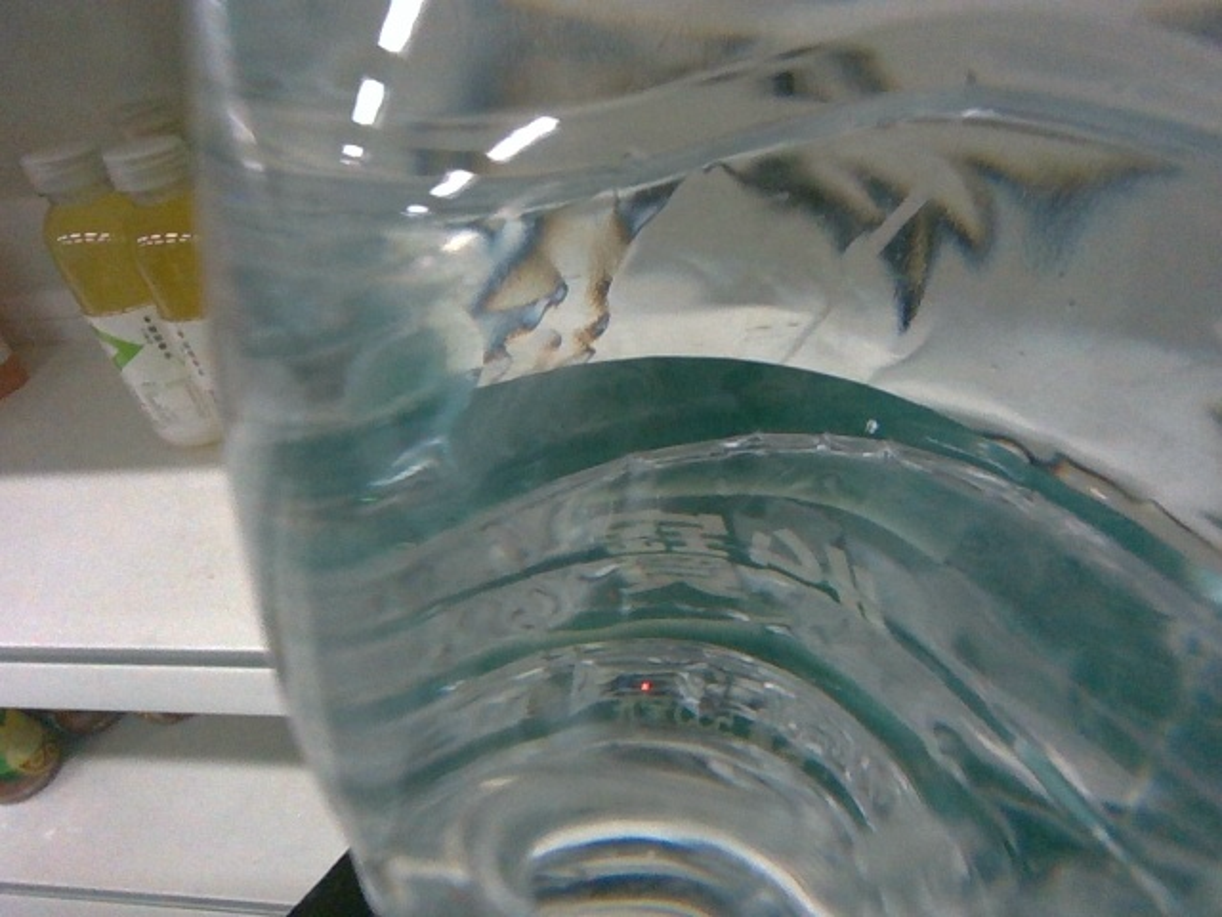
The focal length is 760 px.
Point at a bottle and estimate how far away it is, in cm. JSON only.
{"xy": [86, 214], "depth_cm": 41.7}
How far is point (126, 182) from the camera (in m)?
0.38
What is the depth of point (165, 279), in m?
0.41
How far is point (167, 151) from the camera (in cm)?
38.3
